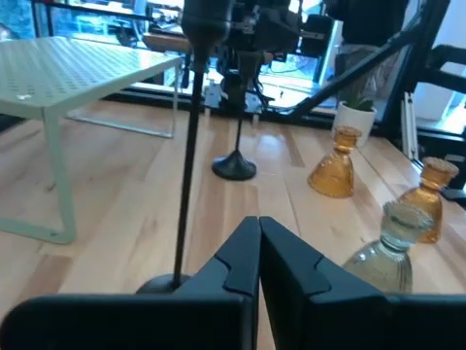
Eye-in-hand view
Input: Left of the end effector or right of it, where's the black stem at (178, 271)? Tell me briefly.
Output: Left!
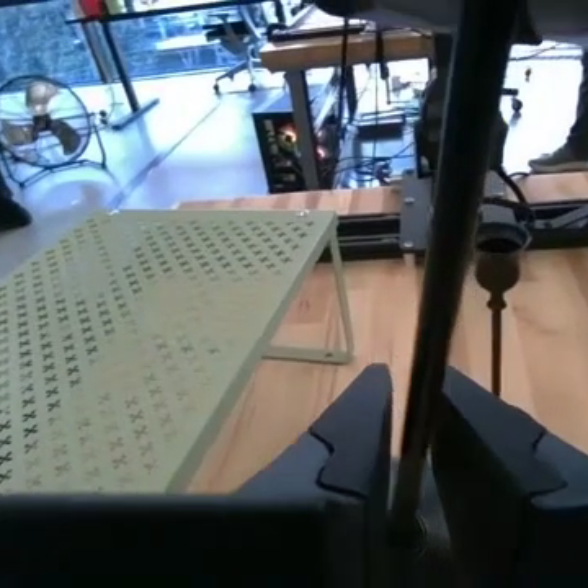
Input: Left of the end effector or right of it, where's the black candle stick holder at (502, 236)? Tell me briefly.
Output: Right!
